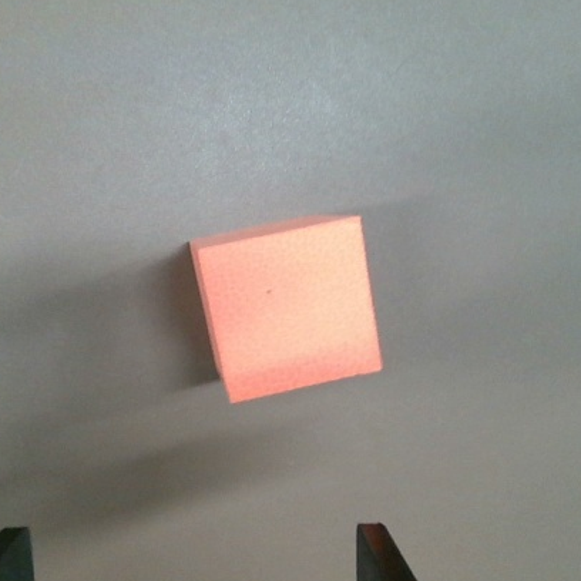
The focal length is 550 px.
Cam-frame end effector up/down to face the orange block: up
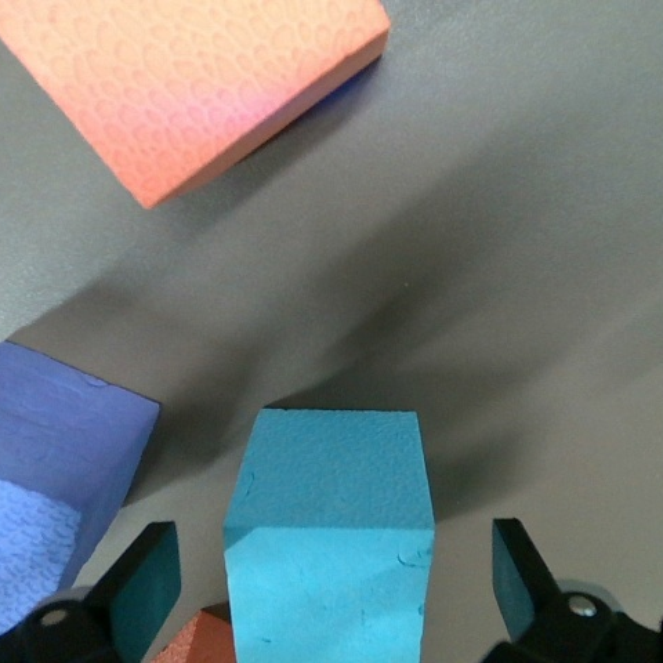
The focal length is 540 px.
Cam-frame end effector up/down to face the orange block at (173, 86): up
